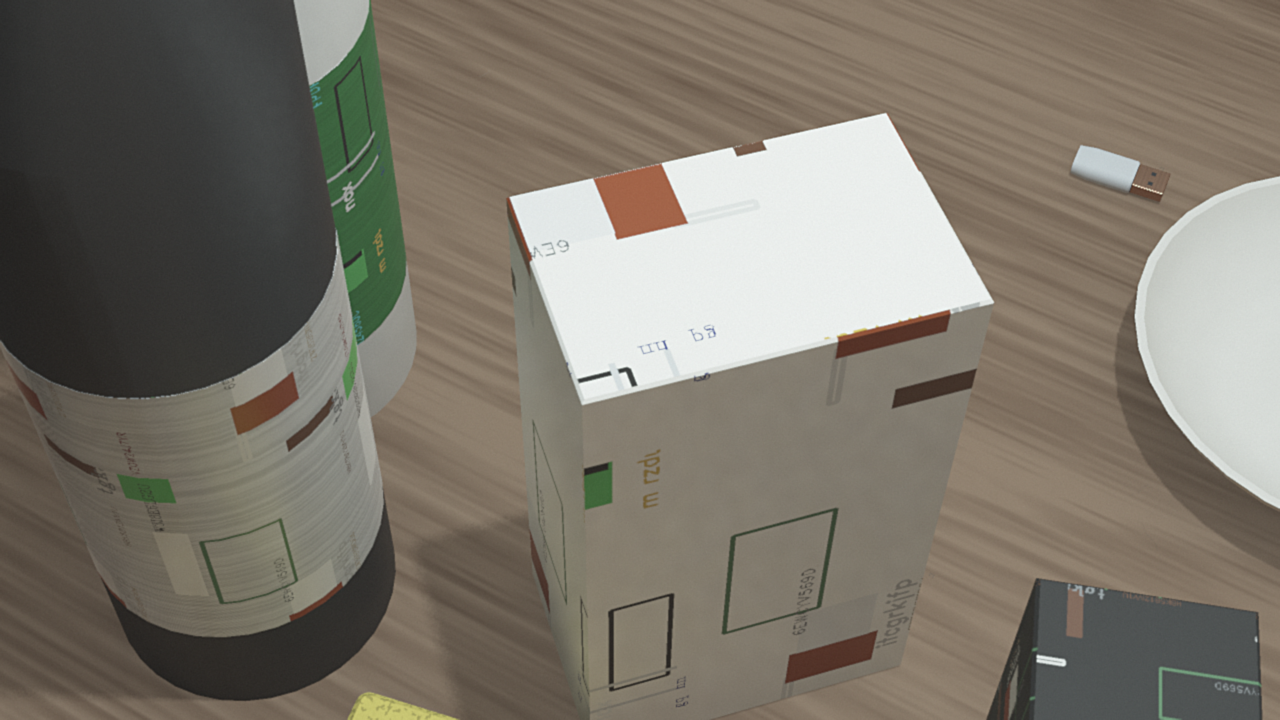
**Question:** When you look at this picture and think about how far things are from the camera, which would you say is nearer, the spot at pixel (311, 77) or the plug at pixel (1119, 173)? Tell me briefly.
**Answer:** The spot at pixel (311, 77), by the look of it.

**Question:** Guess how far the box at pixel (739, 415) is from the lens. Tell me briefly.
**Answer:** Close to 16.8in.

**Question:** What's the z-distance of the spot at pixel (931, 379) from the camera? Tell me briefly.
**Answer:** The depth is 17.4in.

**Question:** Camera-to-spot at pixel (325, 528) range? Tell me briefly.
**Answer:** The depth is 19.9in.

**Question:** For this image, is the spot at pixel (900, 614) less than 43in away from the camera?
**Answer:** yes

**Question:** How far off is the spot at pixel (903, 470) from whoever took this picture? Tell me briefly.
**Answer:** 18.5in from the camera.

